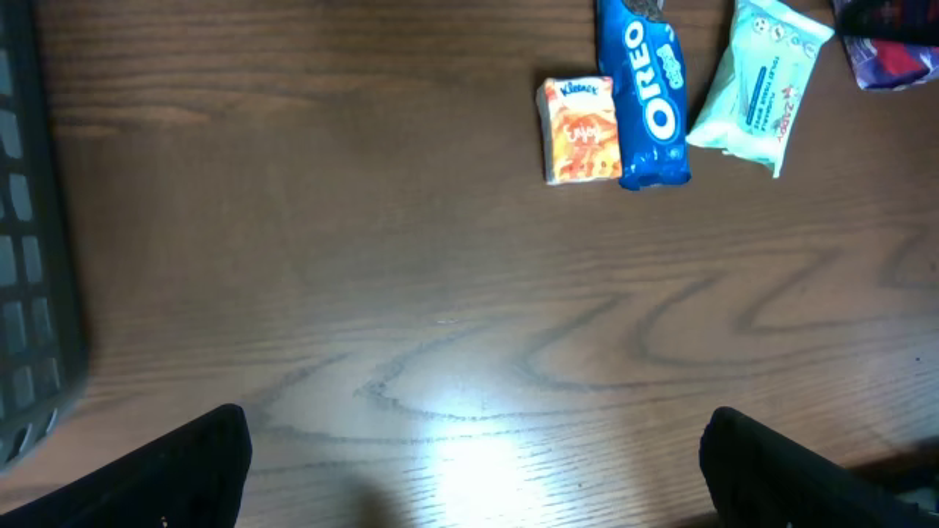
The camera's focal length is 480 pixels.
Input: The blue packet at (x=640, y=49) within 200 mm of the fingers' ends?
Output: No
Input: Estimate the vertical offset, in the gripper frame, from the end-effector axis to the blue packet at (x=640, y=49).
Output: 62 mm up
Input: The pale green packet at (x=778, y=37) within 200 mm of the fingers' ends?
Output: No
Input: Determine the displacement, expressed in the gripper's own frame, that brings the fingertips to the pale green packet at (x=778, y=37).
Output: 243 mm right / 70 mm up / 346 mm forward
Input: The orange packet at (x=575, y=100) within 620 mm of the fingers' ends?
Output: Yes
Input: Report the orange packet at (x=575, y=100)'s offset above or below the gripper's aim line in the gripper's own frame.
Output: 29 mm up
